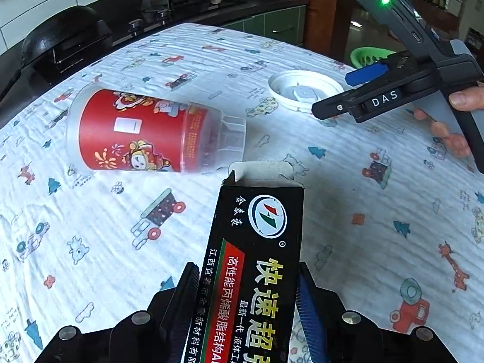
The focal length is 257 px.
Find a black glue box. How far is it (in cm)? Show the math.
Pixel: (253, 264)
Edges: (201, 284), (295, 296)
Size in the image = √((295 − 201)² + (296 − 284)²) = 95 px
Physical size ≈ 4.0 cm
Depth = focal length × physical size ÷ size in the image = 257 × 4.0 ÷ 95 = 10.8 cm
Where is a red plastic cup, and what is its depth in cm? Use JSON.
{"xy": [145, 131], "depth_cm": 18.0}
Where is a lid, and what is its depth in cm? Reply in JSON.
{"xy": [303, 92], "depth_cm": 29.7}
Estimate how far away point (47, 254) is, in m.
0.18
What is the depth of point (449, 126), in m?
0.18
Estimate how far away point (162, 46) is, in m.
0.44
